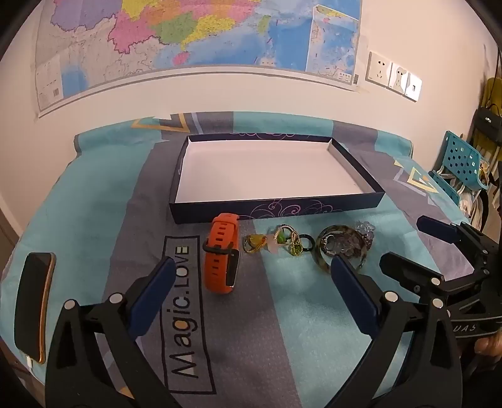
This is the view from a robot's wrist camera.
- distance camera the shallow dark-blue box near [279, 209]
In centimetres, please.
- 22.1 cm
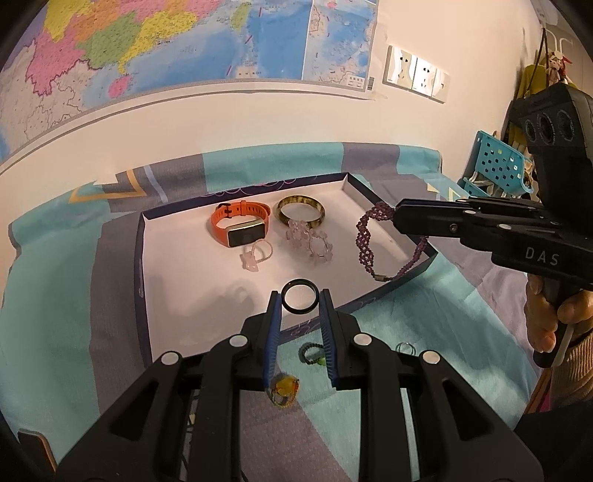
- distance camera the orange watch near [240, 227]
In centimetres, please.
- 22.5 cm
